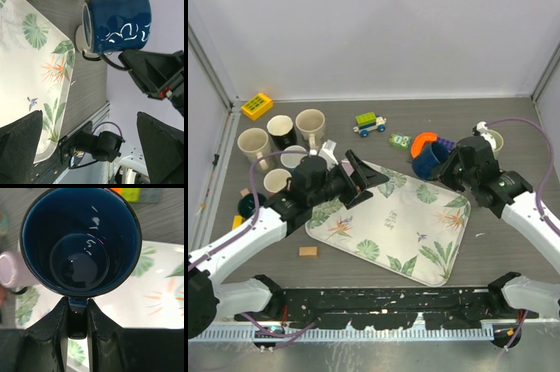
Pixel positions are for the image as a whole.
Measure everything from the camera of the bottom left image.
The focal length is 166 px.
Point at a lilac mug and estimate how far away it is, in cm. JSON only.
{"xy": [12, 271], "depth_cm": 35.4}
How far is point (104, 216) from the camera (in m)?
0.139
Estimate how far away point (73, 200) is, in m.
0.132
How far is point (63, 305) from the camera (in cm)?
11.9
